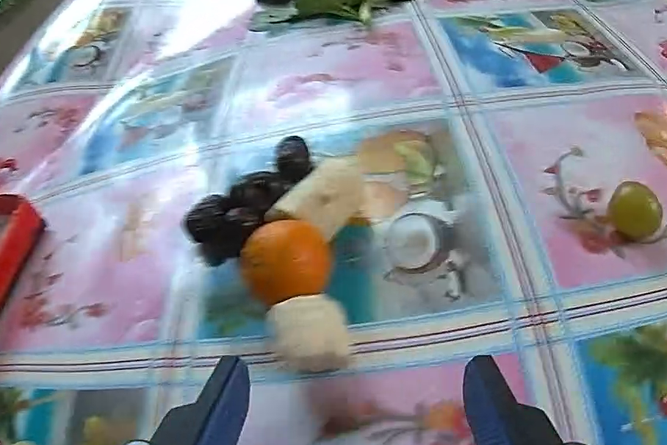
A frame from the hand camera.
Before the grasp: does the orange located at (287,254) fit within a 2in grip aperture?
Yes.

